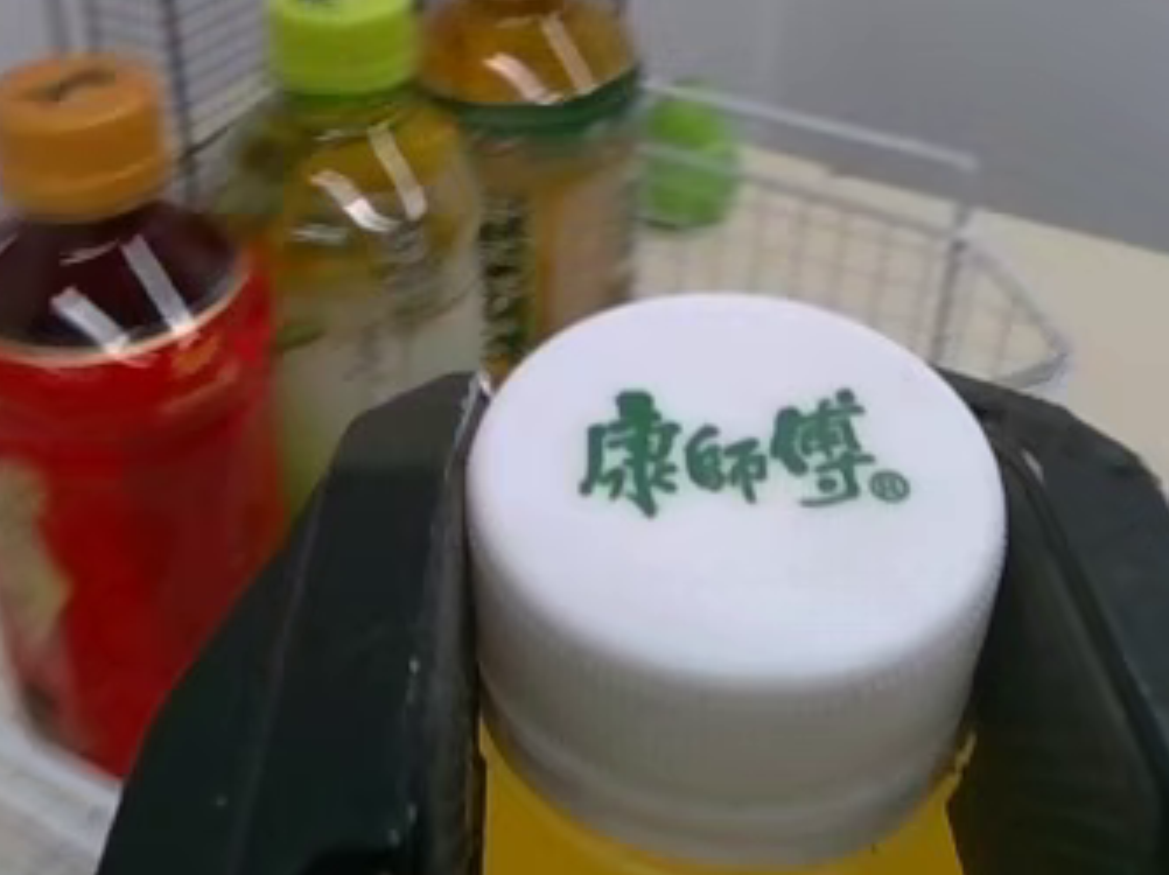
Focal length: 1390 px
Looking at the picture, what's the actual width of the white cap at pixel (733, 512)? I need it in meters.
0.028 m
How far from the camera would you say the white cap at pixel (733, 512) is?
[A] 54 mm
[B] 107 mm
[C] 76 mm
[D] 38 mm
C
